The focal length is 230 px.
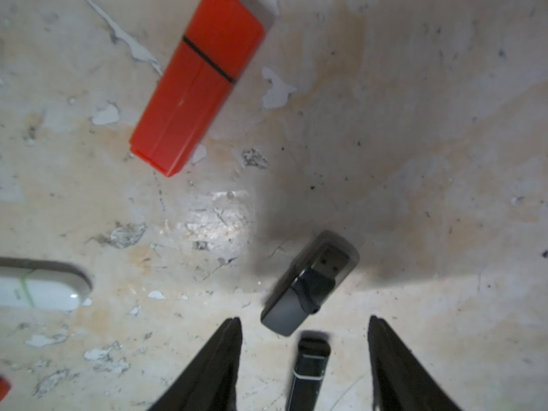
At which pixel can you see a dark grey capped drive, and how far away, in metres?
(307, 285), 0.100 metres

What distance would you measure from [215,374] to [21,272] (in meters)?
0.10

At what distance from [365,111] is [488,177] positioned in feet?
0.18

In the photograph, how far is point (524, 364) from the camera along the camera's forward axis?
0.399ft

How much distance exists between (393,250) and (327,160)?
4.9cm

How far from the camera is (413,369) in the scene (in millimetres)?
64

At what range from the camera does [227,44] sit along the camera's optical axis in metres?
0.07

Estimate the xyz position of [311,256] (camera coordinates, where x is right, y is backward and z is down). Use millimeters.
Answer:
(17, -97, 20)

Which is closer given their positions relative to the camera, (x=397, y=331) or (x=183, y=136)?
(x=183, y=136)

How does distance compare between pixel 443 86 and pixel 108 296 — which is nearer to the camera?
pixel 443 86

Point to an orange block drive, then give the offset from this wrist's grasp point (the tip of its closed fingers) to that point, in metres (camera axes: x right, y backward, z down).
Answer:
(197, 86), offset (-0.032, 0.024, -0.083)

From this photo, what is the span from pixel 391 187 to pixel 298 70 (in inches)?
2.09

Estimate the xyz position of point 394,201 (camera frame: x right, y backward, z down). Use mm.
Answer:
(49, -89, -1)

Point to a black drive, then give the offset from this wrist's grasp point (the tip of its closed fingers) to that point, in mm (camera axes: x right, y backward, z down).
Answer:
(307, 370), offset (9, -26, 31)

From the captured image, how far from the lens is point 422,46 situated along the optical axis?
68 mm

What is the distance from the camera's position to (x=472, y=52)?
67 mm

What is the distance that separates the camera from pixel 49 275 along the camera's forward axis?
112 mm

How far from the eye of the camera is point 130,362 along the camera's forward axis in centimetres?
13.8

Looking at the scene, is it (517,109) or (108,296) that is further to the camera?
(108,296)

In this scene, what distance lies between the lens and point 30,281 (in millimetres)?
110
